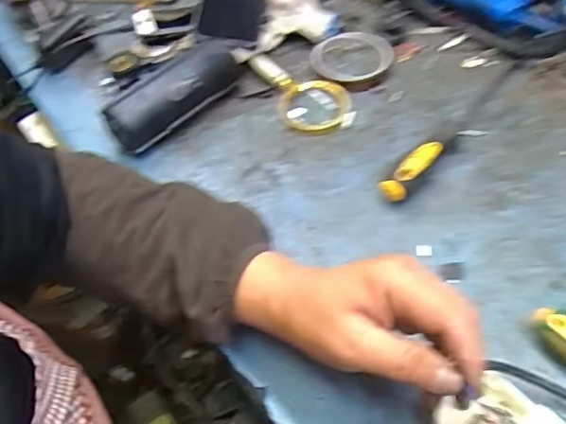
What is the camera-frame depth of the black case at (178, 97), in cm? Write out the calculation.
Opposite edges: (112, 134), (230, 51)
Real span parallel to the image plane ~ 15.2 cm
Span in the image = sqrt((230 - 112)**2 + (134 - 51)**2) = 144 px
Focal length ~ 570 px
Depth = focal length * real span / span in the image = 570 * 15.2 / 144 = 60.2 cm
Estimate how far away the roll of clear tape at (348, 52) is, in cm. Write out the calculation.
Opposite edges: (309, 57), (394, 57)
Real span parallel to the image plane ~ 9.8 cm
Span in the image = 394 - 309 = 85 px
Depth = focal length * real span / span in the image = 570 * 9.8 / 85 = 65.7 cm
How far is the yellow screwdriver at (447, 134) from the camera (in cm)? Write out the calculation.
Opposite edges: (383, 198), (521, 61)
Real span parallel to the image plane ~ 19.4 cm
Span in the image = sqrt((521 - 383)**2 + (198 - 61)**2) = 194 px
Depth = focal length * real span / span in the image = 570 * 19.4 / 194 = 57.0 cm
